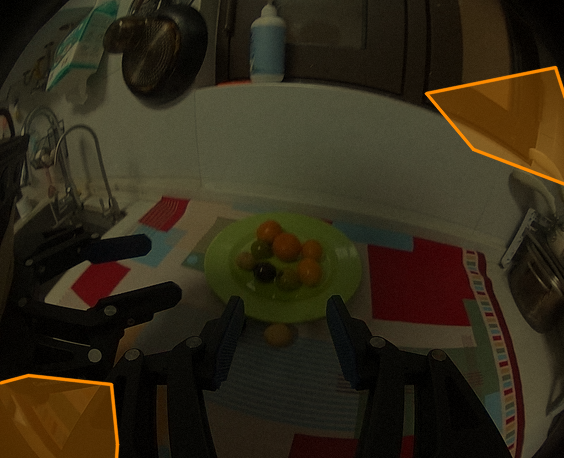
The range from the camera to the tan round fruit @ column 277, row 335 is 202mm.
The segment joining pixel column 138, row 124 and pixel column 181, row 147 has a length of 145mm.
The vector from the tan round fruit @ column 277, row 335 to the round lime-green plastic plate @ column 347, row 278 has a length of 123mm.
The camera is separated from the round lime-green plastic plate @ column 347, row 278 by 274mm.
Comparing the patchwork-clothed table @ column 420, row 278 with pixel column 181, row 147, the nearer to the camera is the patchwork-clothed table @ column 420, row 278.
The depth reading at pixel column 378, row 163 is 318mm.
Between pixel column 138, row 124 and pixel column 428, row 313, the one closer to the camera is pixel column 428, row 313.
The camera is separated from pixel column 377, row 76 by 276mm.
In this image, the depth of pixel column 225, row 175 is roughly 398mm.
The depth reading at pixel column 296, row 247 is 297mm.
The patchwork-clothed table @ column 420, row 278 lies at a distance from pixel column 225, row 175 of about 394mm.
